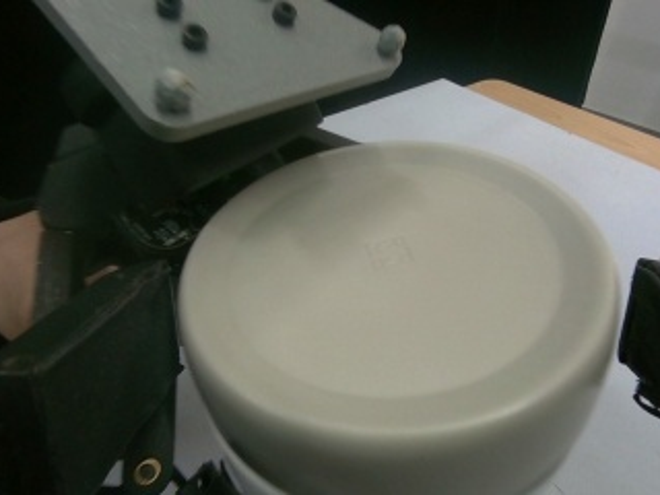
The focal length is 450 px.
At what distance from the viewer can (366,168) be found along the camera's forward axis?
0.319 feet

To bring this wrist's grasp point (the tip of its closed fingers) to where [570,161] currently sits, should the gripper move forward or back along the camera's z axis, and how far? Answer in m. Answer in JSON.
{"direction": "forward", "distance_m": 0.306}

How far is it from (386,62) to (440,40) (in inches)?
53.82

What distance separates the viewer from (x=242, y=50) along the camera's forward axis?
78 millimetres

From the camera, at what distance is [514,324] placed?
0.220 ft

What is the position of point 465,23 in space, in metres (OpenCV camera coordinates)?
(0.400, -0.662, 1.296)

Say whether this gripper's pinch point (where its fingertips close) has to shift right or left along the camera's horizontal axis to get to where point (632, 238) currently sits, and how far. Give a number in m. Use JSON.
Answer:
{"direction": "right", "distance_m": 0.215}

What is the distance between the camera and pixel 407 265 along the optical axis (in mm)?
90

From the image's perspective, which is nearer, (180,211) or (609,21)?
(180,211)

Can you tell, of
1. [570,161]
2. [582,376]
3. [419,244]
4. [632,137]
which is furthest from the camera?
[632,137]

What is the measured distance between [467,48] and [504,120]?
1005 mm

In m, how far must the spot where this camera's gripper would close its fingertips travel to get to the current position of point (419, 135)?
0.398

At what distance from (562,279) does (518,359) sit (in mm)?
19

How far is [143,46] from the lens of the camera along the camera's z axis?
0.072 meters

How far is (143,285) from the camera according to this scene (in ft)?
0.249

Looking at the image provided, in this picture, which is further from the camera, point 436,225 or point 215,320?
point 436,225

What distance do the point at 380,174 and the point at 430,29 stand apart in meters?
1.346

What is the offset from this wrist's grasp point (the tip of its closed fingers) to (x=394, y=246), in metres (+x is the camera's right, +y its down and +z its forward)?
(-0.002, -0.007, -0.017)

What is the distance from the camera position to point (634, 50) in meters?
1.587

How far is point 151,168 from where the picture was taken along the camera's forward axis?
92 mm

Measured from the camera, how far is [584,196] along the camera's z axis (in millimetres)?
373

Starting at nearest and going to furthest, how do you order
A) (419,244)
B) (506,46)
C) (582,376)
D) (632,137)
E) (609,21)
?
(582,376) < (419,244) < (632,137) < (506,46) < (609,21)

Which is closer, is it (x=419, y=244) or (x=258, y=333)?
(x=258, y=333)

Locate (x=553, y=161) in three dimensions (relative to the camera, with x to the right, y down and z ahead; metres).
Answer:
(0.217, -0.083, 0.420)

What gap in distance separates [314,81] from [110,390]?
6.1cm

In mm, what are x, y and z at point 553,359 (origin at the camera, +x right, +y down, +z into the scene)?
(32, 16, 62)
